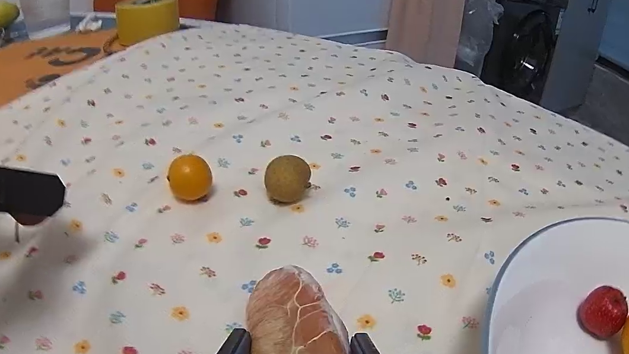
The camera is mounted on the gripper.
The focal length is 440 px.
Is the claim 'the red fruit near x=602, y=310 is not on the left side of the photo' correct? yes
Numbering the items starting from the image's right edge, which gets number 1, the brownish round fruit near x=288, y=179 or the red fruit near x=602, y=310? the red fruit
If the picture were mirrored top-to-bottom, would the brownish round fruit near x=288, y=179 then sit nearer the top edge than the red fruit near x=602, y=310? no
